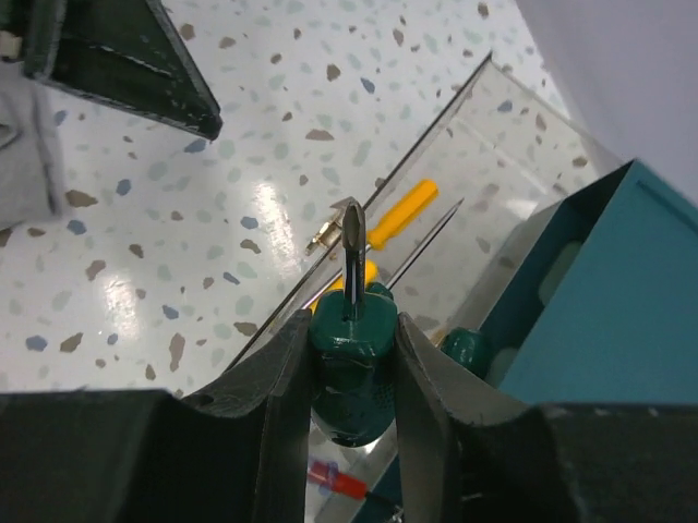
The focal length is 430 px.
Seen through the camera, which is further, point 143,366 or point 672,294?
point 143,366

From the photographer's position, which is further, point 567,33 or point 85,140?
point 567,33

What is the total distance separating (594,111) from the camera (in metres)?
0.482

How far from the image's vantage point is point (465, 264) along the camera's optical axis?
0.422 m

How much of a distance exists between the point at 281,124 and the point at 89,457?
1.377ft

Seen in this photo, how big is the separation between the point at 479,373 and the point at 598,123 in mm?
361

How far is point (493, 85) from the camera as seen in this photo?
1.548 ft

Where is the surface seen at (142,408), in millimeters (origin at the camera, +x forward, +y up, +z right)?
(33, -11, -17)

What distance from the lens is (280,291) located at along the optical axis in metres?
0.385

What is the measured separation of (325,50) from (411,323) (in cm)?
39.9

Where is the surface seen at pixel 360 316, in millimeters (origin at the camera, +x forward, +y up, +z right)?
(124, -14, 1)

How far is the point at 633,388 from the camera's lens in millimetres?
250

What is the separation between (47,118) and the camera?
0.377 m

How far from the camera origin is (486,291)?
41.8cm

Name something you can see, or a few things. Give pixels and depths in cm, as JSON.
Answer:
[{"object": "green-handled screwdriver", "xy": [351, 365], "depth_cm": 12.1}]

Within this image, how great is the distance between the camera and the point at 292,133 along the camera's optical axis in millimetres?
417

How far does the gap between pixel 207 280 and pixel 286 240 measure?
78 millimetres

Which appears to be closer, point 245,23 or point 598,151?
point 245,23
